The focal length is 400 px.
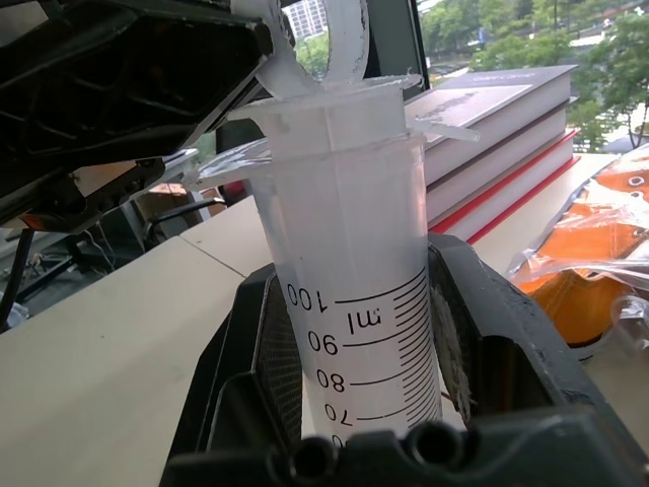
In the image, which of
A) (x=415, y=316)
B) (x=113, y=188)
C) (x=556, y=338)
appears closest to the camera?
(x=556, y=338)

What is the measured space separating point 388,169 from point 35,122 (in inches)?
2.47

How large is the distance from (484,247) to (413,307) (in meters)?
0.35

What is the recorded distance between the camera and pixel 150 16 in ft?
0.21

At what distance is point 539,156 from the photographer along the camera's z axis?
0.43 metres

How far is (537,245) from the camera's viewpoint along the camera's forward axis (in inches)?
12.29

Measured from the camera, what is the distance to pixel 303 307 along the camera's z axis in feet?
0.26

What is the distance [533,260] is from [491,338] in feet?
0.89

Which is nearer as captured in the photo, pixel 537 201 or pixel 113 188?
pixel 113 188

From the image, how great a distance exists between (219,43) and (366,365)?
0.07 metres

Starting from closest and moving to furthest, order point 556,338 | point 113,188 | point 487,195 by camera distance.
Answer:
point 556,338, point 113,188, point 487,195

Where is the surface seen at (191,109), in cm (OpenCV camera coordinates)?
(-2.3, -2.4, 7.2)

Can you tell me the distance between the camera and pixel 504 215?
42.3 centimetres

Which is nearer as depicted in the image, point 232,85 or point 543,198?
point 232,85

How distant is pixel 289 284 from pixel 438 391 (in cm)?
4.6

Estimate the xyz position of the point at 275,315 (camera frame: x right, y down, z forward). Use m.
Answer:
(-0.009, 0.014, 0.078)

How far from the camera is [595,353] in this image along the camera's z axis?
23.2 cm

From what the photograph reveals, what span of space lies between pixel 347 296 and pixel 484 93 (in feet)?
1.38

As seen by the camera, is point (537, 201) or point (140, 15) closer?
point (140, 15)

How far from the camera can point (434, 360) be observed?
0.295 ft

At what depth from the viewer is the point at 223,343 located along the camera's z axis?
66 mm

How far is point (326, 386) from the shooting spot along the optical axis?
85mm

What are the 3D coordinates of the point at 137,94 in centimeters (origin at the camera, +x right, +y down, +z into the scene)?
(-3.2, -2.6, 6.9)
